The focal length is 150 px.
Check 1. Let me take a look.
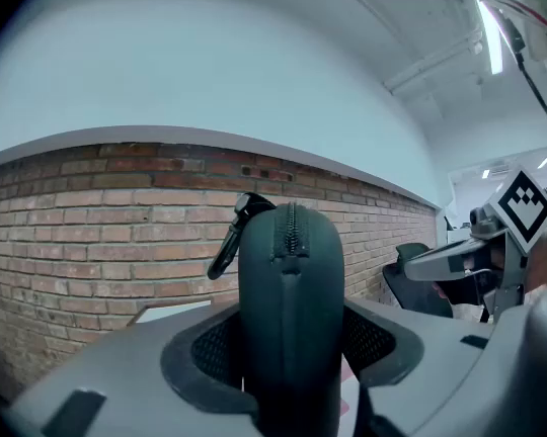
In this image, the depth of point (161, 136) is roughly 40cm.
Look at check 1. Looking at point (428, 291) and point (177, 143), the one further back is point (428, 291).
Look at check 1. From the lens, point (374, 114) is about 86cm away.
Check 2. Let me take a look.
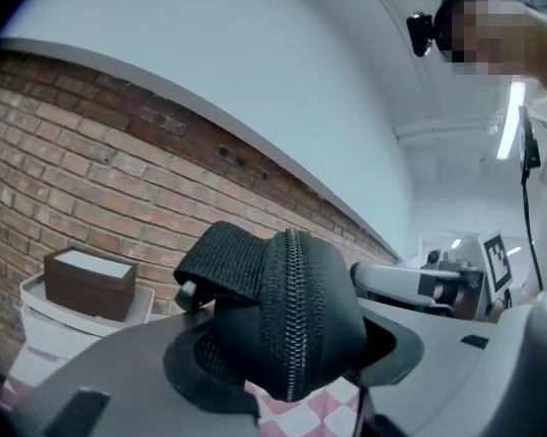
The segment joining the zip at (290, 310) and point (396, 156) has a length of 208cm.
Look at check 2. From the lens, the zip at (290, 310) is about 6cm away.
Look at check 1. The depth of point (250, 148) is 52cm.
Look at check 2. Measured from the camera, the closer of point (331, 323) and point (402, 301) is point (331, 323).
